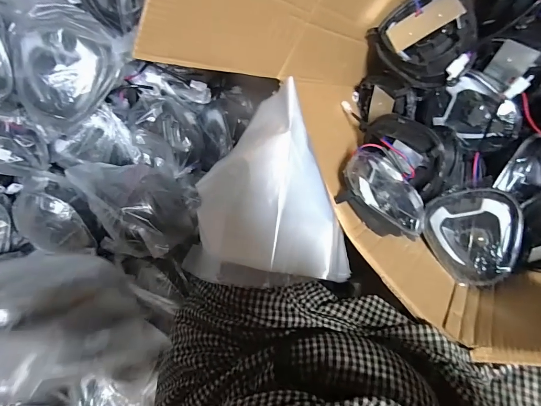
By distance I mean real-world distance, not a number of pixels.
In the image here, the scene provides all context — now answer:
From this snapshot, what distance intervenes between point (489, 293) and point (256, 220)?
393 mm

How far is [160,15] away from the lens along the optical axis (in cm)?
30.6

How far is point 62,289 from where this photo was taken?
0.965 ft

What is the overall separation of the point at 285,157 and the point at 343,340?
22.8 centimetres

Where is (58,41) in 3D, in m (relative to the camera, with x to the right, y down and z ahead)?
(-0.307, -0.234, 0.479)

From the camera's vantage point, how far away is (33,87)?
0.516m

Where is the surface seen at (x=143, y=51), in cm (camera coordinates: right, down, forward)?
(-12.5, -14.8, 32.4)

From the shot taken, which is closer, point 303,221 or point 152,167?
point 303,221

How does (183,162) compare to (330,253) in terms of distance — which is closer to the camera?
(330,253)

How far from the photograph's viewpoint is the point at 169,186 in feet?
2.001

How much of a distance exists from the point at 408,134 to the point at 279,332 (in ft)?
1.159

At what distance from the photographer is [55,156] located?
61.3 cm

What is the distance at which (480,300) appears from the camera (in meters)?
0.502

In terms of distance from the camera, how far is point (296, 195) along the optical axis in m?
0.405

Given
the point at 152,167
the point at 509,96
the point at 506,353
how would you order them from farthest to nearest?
the point at 152,167
the point at 509,96
the point at 506,353

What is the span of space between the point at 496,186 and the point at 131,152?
63.4 centimetres

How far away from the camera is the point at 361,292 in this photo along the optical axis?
30.15 inches

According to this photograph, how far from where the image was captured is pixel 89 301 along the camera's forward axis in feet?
1.002

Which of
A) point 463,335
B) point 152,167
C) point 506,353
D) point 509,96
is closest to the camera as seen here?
point 506,353

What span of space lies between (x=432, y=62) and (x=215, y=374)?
1.742ft

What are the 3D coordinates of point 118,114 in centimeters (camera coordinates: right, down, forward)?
(-28.0, -16.3, 61.1)

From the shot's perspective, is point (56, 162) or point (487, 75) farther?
point (56, 162)

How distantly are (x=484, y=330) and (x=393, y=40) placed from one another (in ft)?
1.436
